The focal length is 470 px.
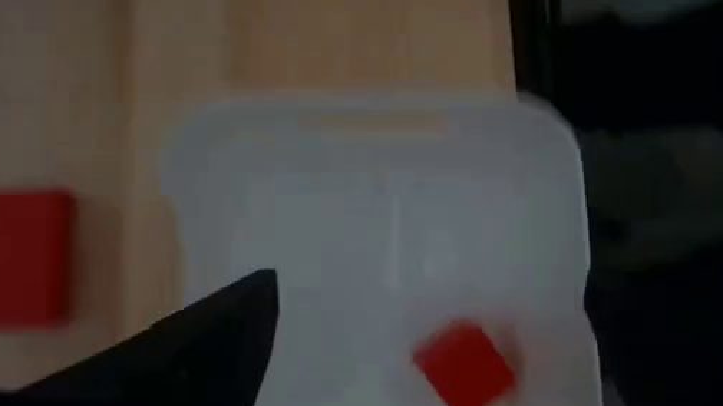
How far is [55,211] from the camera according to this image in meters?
0.216

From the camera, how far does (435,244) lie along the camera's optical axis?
231mm

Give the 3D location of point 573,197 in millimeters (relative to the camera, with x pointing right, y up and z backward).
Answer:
(111, 3, -236)

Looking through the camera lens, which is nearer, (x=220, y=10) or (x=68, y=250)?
(x=68, y=250)

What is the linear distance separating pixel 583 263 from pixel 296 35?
7.46 inches

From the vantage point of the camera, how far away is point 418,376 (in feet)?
0.730

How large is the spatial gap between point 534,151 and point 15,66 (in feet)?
0.863

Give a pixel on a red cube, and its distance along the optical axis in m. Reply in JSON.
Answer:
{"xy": [465, 370], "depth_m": 0.217}

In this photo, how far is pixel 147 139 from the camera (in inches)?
9.22

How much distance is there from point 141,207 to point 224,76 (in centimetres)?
7.6

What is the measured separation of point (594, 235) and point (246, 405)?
19.9 cm

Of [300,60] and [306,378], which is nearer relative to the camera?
[306,378]

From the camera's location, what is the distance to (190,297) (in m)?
0.225

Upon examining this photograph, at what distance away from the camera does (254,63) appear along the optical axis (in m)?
0.241

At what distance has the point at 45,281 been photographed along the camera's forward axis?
211mm

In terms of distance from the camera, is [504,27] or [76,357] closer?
[76,357]

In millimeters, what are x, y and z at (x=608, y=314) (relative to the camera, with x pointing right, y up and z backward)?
(52, -24, -94)

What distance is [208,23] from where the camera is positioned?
243 mm
